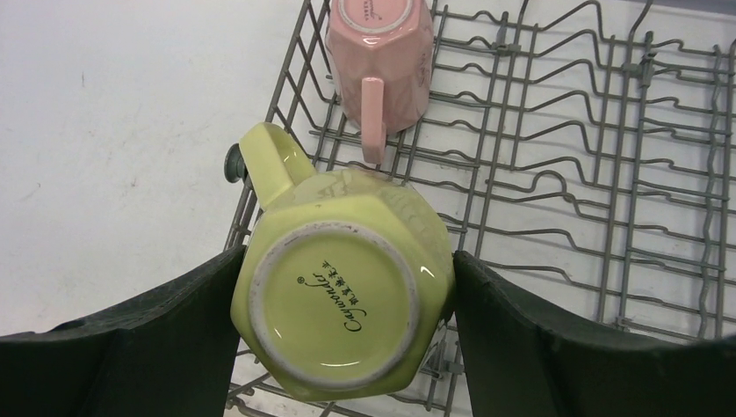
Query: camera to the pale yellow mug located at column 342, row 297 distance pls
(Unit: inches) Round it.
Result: Around 4 in.
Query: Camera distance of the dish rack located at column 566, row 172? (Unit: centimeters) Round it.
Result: 33 cm, roughly.
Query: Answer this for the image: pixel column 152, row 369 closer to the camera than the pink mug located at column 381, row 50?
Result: yes
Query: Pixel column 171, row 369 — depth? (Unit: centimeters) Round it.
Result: It's roughly 8 cm from the lens.
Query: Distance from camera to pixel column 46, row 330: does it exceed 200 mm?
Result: yes
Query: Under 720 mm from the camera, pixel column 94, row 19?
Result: yes
